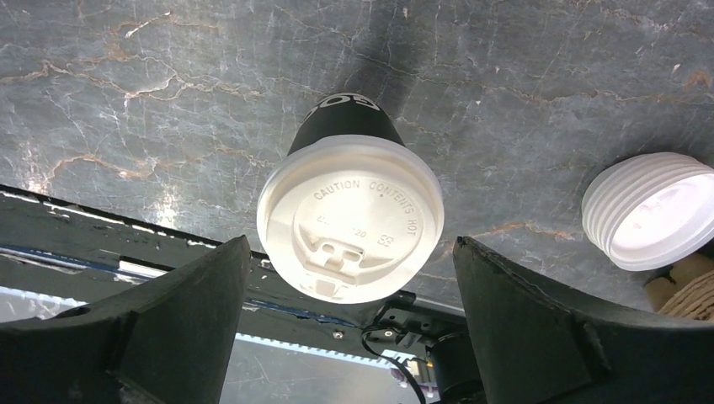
depth from camera for the white lid near (350, 204)
Report lengths in millimetres. Don't use digits.
Answer:
one hundred fifty-one millimetres
